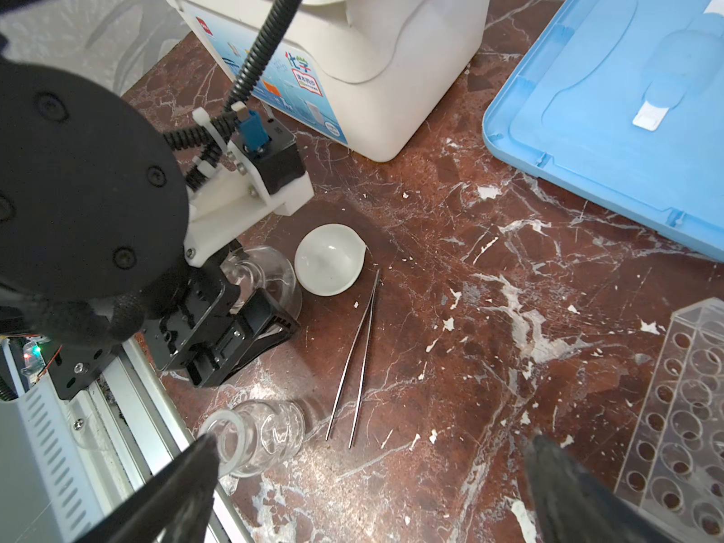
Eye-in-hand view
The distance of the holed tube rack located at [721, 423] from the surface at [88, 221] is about thirteen inches.
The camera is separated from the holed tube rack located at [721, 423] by seven inches.
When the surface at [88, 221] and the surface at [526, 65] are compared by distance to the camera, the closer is the surface at [88, 221].
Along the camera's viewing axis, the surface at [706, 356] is eight inches out.
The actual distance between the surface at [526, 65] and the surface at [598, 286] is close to nine inches.
